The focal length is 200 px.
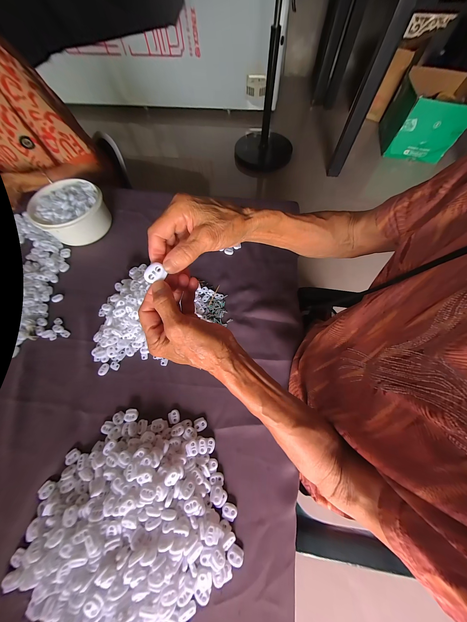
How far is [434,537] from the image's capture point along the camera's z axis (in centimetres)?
13.0

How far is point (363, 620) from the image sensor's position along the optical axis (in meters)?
0.698

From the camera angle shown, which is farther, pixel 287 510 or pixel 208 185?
pixel 208 185

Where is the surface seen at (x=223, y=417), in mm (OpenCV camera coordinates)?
(-17, 186, 346)

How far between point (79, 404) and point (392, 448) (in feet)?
1.490

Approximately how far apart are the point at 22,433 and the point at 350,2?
2.675m

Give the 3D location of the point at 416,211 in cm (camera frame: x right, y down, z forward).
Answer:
(19.7, -10.7, 21.3)

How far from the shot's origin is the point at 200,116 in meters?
1.608

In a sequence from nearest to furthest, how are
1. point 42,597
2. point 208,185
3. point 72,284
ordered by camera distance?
point 42,597
point 72,284
point 208,185

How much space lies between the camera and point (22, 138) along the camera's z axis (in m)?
0.514

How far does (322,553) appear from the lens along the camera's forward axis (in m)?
0.287

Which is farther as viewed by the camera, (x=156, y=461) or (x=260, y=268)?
(x=260, y=268)

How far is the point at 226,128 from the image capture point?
1.660 metres

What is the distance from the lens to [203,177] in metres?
2.118

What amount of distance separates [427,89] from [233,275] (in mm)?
1992

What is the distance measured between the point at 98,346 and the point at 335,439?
427mm

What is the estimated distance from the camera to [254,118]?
5.261ft

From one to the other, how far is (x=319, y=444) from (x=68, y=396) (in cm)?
41.8

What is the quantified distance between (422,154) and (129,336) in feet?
6.621

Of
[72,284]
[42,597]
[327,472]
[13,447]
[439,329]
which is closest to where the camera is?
[439,329]

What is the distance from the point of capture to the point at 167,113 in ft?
5.231

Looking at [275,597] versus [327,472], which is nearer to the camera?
[327,472]

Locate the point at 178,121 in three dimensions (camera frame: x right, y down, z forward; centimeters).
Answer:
(-45.4, -155.2, 161.9)
